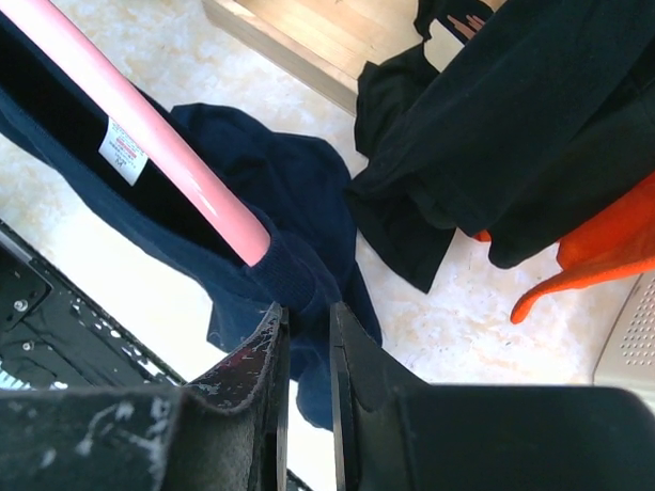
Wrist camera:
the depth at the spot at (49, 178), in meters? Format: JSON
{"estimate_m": 0.543}
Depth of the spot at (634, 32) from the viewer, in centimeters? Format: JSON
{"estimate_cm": 15.3}
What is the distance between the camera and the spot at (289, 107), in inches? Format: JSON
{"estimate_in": 22.8}
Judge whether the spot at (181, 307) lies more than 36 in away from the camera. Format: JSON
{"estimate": false}
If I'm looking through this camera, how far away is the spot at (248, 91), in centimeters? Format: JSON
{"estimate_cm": 58.2}
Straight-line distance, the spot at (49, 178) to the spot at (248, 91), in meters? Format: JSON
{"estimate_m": 0.288}
